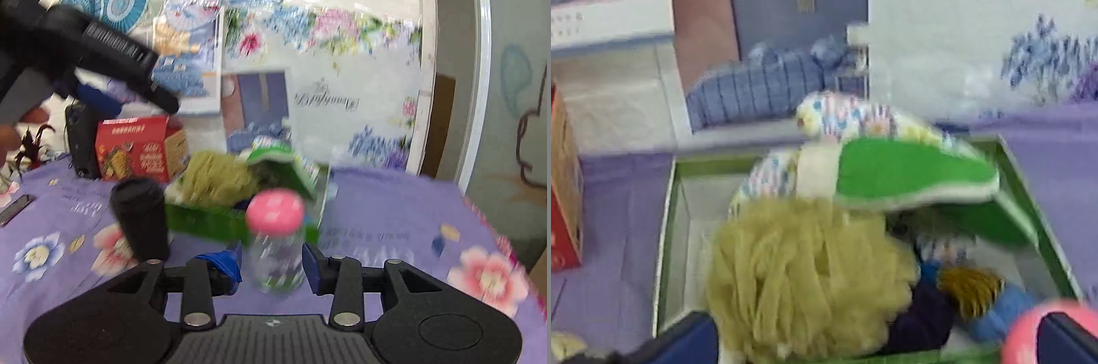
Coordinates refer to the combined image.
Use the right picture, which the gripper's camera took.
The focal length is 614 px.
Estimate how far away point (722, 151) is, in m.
0.581
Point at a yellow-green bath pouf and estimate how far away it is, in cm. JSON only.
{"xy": [807, 276], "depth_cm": 31.9}
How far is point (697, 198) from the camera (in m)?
0.498
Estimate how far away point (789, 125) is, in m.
0.581
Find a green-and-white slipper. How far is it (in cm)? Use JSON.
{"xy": [910, 174], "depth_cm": 39.1}
